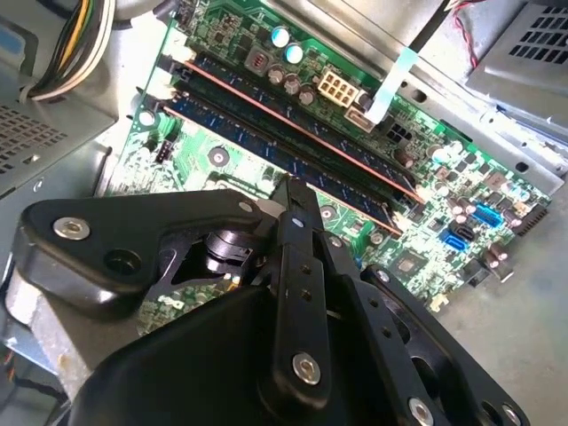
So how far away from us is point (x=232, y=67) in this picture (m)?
approx. 0.18 m

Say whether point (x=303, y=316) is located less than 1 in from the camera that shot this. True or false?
false

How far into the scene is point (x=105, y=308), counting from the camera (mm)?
approx. 65 mm

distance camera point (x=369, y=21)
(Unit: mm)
approx. 183 mm

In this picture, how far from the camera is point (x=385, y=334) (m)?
approx. 0.08 m

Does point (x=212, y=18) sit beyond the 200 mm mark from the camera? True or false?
false

